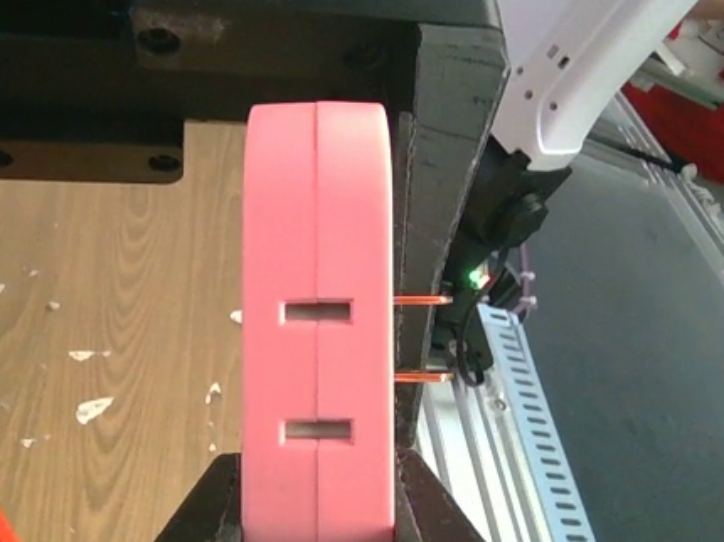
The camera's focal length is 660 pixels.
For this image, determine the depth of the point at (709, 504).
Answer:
0.547 m.
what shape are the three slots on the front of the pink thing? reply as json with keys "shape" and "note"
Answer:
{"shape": "rectangular", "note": "there are two slots, not three"}
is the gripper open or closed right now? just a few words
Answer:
closed on the pink object
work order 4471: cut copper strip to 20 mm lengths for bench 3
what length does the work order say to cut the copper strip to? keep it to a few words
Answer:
20 mm
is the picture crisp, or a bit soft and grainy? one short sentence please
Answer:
it's a bit soft and grainy, though the main shapes are still easy to make out.
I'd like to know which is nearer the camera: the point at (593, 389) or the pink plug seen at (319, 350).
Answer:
The pink plug seen at (319, 350).
